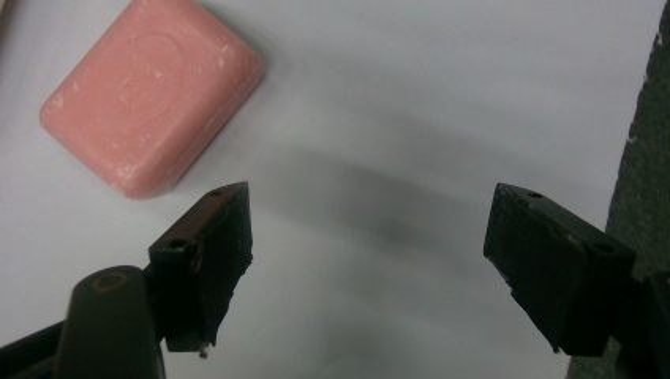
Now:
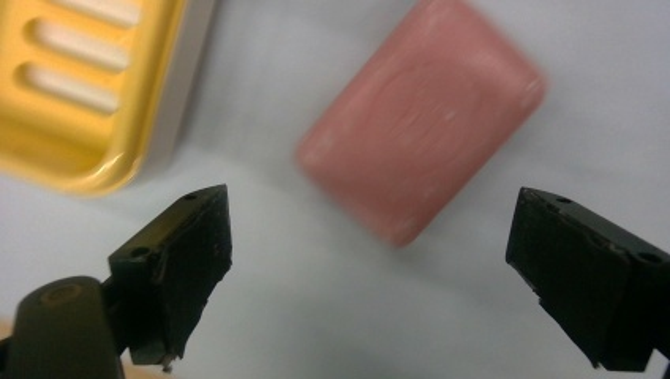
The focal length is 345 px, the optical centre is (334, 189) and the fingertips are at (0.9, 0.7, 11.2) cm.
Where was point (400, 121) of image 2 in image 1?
[119, 81]
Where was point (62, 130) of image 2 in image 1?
out of view
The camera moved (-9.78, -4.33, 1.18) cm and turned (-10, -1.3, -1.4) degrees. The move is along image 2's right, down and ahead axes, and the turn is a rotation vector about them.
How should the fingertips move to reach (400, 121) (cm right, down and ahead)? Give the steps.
In image 1: (119, 81)
Lens distortion: small
Without the rotation = (119, 81) rotated by (10, 1.3, 1.4) degrees = (118, 7)
Shift in x = 118 - 400 = -282 px
Pixels from centre = 118 - 334 = -216 px
Depth = (focal length * move right - pixels from centre * move ahead) / shift = (345 * (-9.78) - (-216) * 1.18) / (-282) = (-3374.1 - (-254.88)) / (-282) = -3119.22 / (-282) = 11.1 cm
Right of the camera = (x - centre x) * depth / focal length = (400 - 334) * 11.1 / 345 = 2.1 cm
Down from the camera = (y - centre y) * depth / focal length = (121 - 189) * 11.1 / 345 = -2.2 cm
Offset = (right, down, depth) - fingertips = (2.1, -2.2, 11.1) - (0.9, 0.7, 11.2) = (1.2, -2.9, -0.1) cm
Would the fingertips close on that exact spot? no
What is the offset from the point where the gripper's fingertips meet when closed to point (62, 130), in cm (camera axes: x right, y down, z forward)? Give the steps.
In image 1: out of view, so can't triangulate
Depth: about 13.3 cm
Right of the camera = (x - centre x) * depth / focal length = (62 - 334) * 13.3 / 345 = -10.5 cm
Down from the camera = (y - centre y) * depth / focal length = (130 - 189) * 13.3 / 345 = -2.3 cm
Offset = (right, down, depth) - fingertips = (-10.5, -2.3, 13.3) - (0.9, 0.7, 11.2) = (-11.4, -3.0, 2.1) cm
Would the fingertips close on that exact spot? no
